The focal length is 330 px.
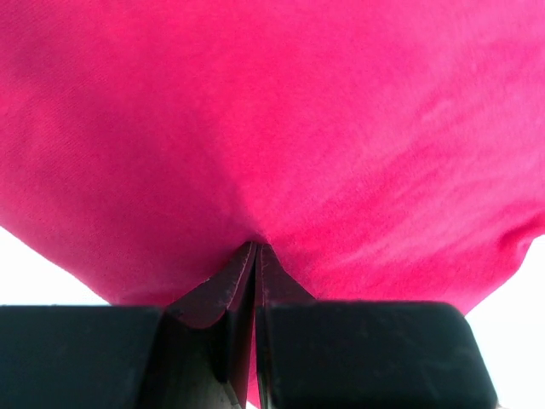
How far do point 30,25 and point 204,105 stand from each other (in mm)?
56

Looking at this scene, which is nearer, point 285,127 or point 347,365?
point 347,365

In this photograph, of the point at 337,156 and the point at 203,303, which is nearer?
the point at 203,303

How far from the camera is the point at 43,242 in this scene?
0.388ft

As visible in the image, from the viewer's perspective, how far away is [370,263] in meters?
0.166

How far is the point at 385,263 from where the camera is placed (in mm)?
170

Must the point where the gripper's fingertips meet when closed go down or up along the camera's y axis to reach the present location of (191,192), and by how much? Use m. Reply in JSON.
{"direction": "up", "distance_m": 0.023}

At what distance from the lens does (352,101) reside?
0.134 metres

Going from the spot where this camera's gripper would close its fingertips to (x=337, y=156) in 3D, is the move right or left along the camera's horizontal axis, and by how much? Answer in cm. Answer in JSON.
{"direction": "right", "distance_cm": 3.4}

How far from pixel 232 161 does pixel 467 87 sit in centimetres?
11.0

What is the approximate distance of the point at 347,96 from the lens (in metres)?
0.133

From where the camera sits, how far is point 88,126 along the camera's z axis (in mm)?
111

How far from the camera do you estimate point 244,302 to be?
9.0 cm

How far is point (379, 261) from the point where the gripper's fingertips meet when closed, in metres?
0.064

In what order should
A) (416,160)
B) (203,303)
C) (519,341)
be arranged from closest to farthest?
(203,303) → (416,160) → (519,341)

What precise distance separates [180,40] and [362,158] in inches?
3.30

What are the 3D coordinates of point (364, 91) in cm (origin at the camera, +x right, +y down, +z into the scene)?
(3.9, -4.8, 13.4)

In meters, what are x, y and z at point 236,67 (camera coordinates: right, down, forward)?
(-0.012, -0.051, 0.119)

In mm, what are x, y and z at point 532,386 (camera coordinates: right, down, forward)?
(224, 150, 281)

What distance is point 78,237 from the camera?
0.120 m

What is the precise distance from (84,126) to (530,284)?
0.933 ft

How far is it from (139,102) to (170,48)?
0.021 meters

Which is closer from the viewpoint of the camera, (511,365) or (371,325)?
(371,325)

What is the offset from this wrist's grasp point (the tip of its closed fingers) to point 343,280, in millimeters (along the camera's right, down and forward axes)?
(42, 18, 14)

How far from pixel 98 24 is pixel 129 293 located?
3.78 inches

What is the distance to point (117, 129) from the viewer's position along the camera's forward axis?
0.114 metres

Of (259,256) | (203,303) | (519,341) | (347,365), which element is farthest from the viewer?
(519,341)
